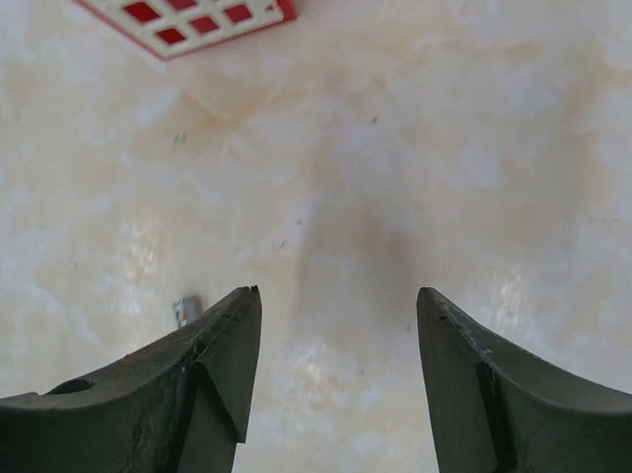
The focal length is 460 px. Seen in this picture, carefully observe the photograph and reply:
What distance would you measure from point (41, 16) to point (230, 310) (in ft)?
0.619

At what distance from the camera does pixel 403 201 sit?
19.7 centimetres

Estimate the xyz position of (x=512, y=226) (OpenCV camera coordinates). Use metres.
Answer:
(0.083, -0.004, 0.190)

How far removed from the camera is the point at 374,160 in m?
0.198

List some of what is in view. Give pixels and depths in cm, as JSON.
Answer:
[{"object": "red-and-white cube", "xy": [183, 5], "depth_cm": 16.7}]

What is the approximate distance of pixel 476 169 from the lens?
0.191 metres

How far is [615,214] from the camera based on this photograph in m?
0.183

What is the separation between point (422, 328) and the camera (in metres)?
0.137

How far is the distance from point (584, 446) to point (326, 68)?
0.596ft

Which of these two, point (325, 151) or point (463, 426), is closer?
point (463, 426)

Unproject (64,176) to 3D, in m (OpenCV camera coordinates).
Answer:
(-0.116, -0.028, 0.221)

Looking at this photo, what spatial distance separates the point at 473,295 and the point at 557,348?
0.042 metres

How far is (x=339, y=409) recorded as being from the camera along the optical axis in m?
0.206

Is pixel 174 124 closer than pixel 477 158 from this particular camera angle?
No

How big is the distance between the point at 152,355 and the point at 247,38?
0.158 meters

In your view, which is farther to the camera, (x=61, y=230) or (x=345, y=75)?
(x=61, y=230)

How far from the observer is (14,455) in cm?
4.6

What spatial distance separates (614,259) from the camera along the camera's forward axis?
0.605ft
